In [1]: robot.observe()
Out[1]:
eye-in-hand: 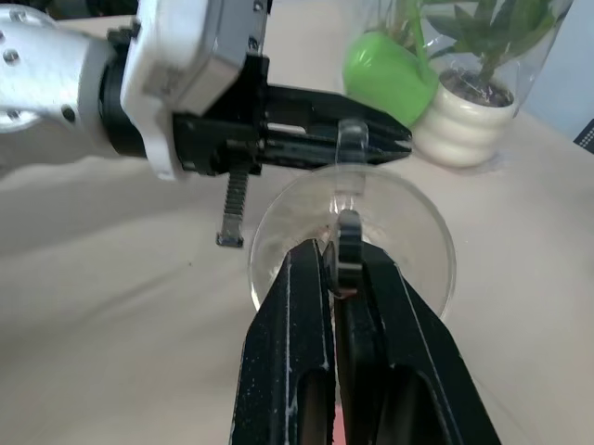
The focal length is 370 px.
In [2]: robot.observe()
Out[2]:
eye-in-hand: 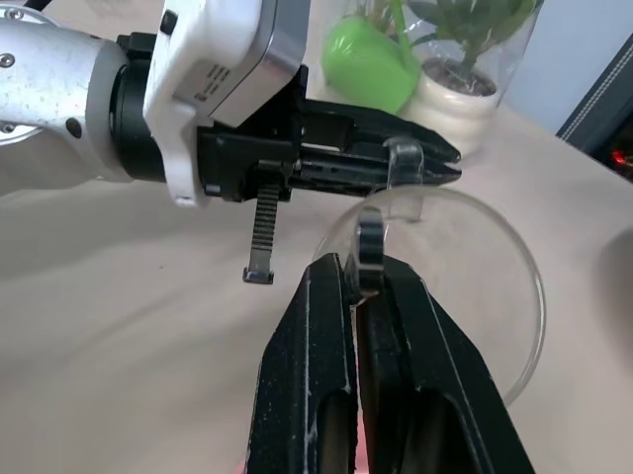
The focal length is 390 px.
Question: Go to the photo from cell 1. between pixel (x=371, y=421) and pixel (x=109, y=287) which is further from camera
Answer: Pixel (x=109, y=287).

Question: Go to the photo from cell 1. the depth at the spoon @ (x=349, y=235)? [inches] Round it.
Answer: 3 in.

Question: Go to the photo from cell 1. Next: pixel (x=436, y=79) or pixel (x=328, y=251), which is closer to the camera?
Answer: Pixel (x=328, y=251).

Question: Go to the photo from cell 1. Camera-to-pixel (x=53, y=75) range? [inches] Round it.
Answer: 6 in.

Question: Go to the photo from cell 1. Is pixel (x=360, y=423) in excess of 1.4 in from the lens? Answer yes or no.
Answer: Yes.

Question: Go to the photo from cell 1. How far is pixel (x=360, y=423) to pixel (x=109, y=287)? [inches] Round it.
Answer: 10 in.

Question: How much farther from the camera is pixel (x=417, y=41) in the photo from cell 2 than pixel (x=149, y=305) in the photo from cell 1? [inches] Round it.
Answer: 3 in.

